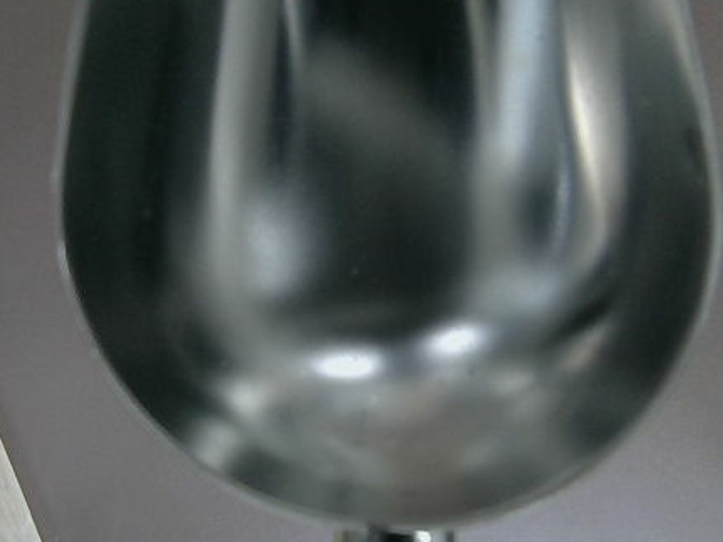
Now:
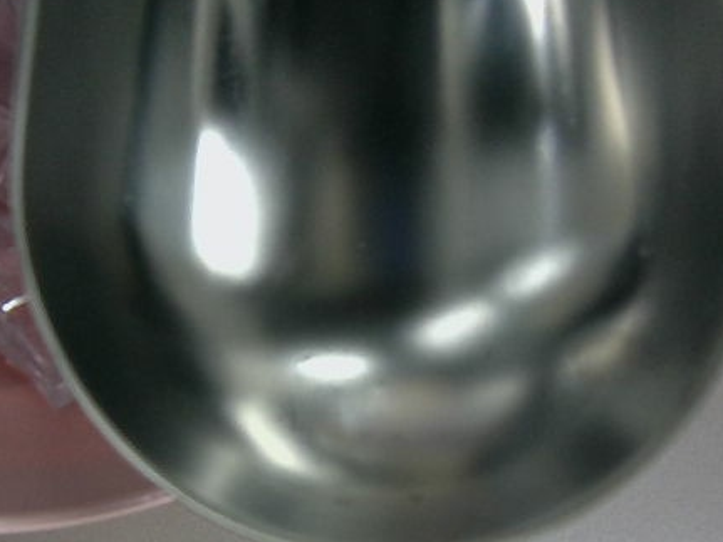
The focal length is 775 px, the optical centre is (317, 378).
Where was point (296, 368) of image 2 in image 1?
moved
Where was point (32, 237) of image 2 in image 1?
moved
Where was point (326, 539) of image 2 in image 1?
moved
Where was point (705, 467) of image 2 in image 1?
out of view
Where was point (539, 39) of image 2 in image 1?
out of view
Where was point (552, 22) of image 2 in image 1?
out of view
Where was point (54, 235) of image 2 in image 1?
moved
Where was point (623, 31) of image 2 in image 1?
out of view
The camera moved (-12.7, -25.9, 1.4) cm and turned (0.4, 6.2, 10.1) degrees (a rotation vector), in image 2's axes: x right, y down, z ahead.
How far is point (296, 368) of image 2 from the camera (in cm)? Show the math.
In image 1: it moved, so can't triangulate
Depth by eye: about 12.6 cm
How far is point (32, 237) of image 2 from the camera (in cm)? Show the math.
In image 1: it moved, so can't triangulate
Depth by eye: about 11.3 cm
